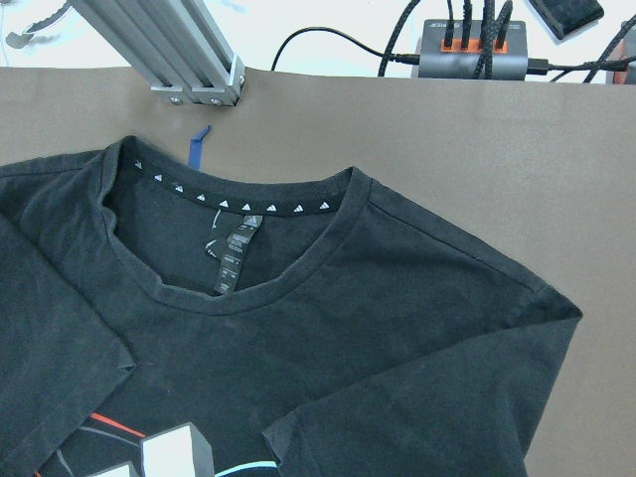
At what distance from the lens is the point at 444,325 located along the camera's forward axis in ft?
0.990

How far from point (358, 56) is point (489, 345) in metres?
0.290

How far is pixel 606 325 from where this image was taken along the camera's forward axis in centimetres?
28.8

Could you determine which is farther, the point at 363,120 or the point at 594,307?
the point at 363,120

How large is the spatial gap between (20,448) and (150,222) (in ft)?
0.609

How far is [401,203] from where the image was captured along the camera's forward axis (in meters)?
0.315

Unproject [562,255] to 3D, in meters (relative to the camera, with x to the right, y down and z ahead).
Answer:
(0.159, 0.012, 0.300)

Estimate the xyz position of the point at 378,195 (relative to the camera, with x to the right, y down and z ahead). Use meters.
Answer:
(0.041, -0.029, 0.316)

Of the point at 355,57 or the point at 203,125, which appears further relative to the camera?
the point at 355,57

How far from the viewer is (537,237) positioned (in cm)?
30.5

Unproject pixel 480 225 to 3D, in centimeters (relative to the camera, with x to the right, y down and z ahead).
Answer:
(10.9, -0.8, 31.2)

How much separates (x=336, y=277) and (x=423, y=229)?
0.223 feet

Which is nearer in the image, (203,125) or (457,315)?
(457,315)

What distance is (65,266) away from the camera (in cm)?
35.4

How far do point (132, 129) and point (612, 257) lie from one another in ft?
1.184

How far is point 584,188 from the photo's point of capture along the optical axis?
30.5 cm

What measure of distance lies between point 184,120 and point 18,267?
0.572 feet

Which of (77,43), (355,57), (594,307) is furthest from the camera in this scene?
(77,43)

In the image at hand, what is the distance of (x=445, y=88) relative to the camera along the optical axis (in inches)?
13.15

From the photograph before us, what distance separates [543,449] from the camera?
0.281 m

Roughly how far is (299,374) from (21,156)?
29.6cm

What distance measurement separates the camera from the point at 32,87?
39.6 centimetres

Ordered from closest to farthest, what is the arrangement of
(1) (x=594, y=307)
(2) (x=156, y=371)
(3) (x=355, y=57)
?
(1) (x=594, y=307)
(2) (x=156, y=371)
(3) (x=355, y=57)
